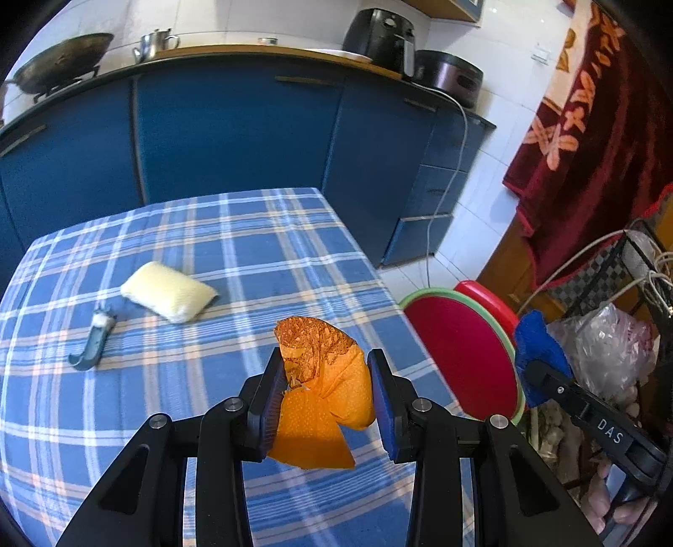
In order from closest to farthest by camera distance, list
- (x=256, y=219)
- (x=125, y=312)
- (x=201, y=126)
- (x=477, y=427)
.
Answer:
(x=477, y=427)
(x=125, y=312)
(x=256, y=219)
(x=201, y=126)

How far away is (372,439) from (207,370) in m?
0.136

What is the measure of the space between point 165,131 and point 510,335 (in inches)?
29.97

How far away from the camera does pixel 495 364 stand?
1.198ft

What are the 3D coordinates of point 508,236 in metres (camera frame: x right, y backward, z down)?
(0.742, -0.888, -0.215)

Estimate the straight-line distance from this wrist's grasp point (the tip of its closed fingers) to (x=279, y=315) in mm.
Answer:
109

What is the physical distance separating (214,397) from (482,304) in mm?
458

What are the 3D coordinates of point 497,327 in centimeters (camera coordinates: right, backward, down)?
(28.1, -37.0, 6.7)

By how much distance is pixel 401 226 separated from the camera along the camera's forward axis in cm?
100.5

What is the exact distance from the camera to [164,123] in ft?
1.158

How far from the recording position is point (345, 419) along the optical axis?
0.097 meters

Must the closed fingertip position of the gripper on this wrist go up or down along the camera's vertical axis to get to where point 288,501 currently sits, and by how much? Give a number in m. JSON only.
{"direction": "down", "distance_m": 0.103}

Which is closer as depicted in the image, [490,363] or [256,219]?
[256,219]

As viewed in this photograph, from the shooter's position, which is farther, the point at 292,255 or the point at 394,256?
the point at 394,256

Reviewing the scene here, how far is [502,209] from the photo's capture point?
0.933 metres

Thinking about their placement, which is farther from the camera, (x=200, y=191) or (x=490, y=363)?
(x=200, y=191)

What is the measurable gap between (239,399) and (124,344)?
17.6cm

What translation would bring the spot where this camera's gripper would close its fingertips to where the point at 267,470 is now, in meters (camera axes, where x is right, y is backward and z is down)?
(-0.042, -0.007, 0.086)

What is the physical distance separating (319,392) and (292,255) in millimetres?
205

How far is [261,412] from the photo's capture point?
7.4 centimetres

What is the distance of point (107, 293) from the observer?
0.199 m

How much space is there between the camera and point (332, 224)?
0.346m

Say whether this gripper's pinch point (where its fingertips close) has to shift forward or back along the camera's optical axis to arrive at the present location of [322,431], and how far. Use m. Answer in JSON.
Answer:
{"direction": "back", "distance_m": 0.038}

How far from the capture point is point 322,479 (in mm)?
139

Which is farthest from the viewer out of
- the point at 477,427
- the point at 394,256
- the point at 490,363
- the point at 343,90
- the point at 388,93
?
the point at 394,256

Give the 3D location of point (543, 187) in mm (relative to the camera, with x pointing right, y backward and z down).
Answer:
(614, -519, -288)

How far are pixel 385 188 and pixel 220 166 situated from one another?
53.5 cm
